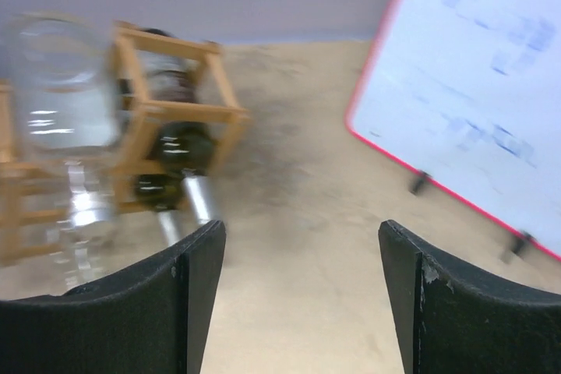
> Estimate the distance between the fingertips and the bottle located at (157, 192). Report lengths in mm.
364mm from the fingertips.
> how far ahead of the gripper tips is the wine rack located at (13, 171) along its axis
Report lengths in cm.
13.7cm.
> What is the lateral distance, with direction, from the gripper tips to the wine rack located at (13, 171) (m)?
0.282m left.
